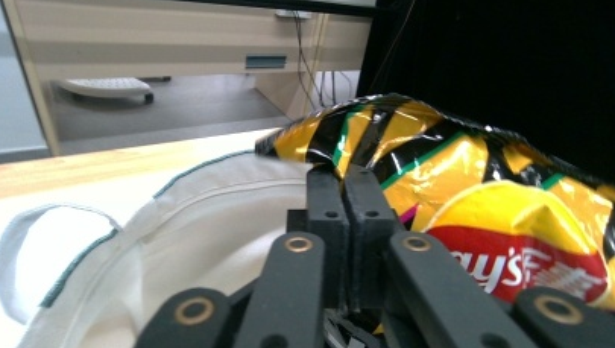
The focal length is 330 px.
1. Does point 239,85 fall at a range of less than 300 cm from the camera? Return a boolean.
true
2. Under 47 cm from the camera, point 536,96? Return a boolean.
false
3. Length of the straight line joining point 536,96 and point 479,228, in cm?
approximately 132.0 cm
